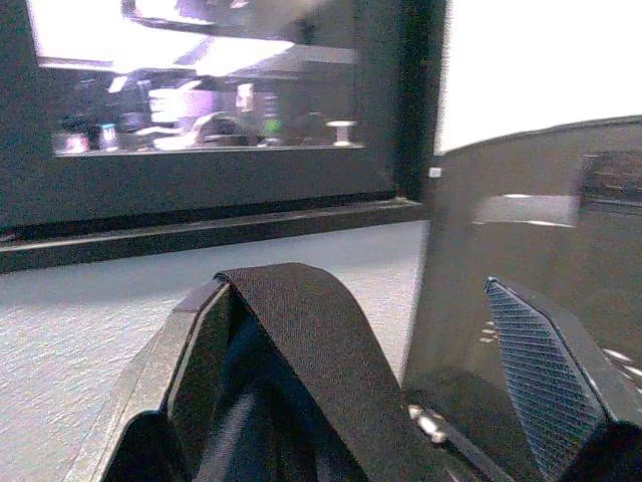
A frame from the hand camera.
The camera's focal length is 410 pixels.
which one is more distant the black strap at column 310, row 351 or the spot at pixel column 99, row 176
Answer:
the spot at pixel column 99, row 176
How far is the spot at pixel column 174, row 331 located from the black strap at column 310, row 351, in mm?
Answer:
about 41 mm
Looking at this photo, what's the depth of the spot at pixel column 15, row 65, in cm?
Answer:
about 29.2 cm
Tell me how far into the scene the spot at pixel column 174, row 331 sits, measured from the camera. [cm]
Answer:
about 8.0 cm
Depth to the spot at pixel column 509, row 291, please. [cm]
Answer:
about 10.2 cm
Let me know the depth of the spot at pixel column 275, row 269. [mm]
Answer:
about 120 mm
